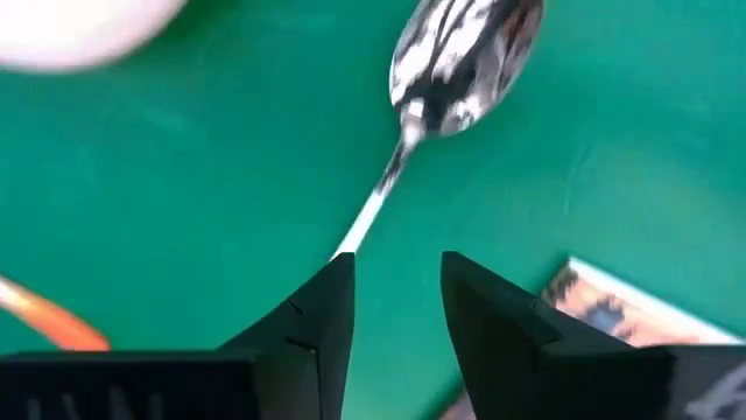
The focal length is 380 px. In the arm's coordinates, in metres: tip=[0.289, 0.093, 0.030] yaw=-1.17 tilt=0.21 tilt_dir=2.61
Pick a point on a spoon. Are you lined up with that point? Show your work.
Spoon: pixel (459, 53)
Where the gripper would land: (416, 211)
Gap right in the picture ~ 0.010 m
Gap up in the picture ~ 0.057 m
Picture right, in the arm's axes = (cos(yaw), sin(yaw)) = (cos(-1.17), sin(-1.17)) = (0.390, -0.921)
Picture up, in the arm's axes = (-sin(yaw), cos(yaw)) = (0.921, 0.390)
Move = gap right * picture right + gap up * picture up = 0.010 * (0.390, -0.921) + 0.057 * (0.921, 0.390) = (0.056, 0.013) m
Target = tip + move = (0.289, 0.093) + (0.056, 0.013) = (0.345, 0.106) m
Length of the move = sqrt(0.056**2 + 0.013**2) = 0.057 m
Lined up (within 0.02 m)? 0.057 >= 0.02, so no
